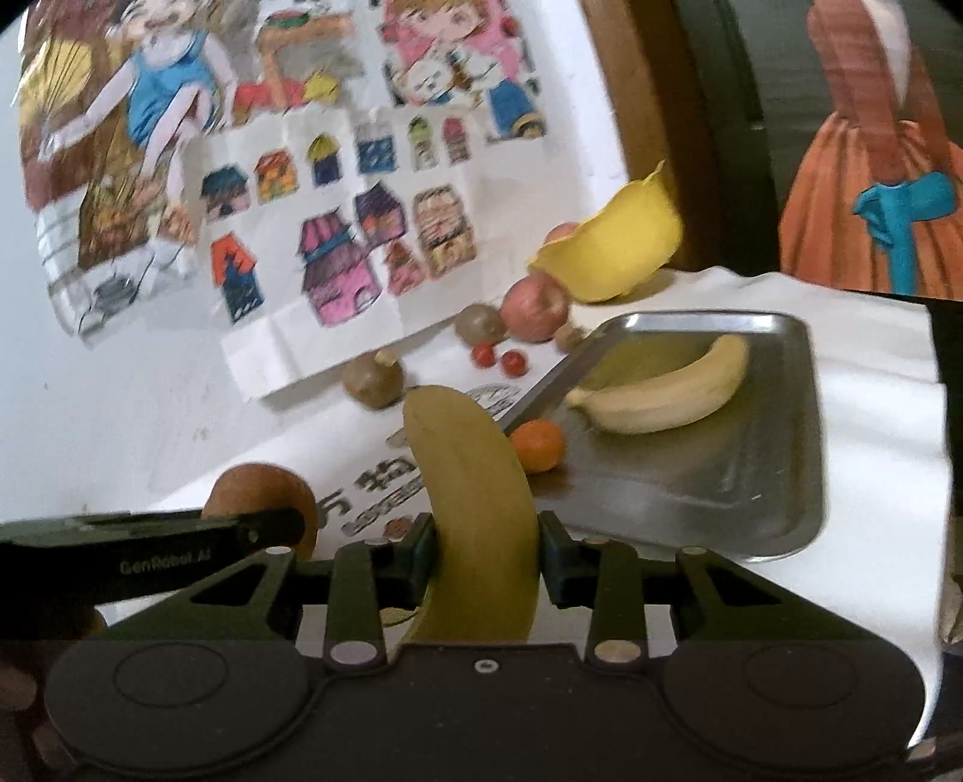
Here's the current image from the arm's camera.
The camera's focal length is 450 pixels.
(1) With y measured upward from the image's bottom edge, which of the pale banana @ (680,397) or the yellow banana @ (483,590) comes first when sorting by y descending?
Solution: The pale banana
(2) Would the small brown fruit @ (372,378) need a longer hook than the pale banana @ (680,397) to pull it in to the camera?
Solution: Yes
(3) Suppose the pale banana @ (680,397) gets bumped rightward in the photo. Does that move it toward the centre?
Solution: No
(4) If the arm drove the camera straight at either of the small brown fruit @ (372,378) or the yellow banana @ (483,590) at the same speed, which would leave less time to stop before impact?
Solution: The yellow banana
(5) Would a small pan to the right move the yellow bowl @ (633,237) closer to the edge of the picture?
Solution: No
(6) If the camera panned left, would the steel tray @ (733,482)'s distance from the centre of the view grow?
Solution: Yes
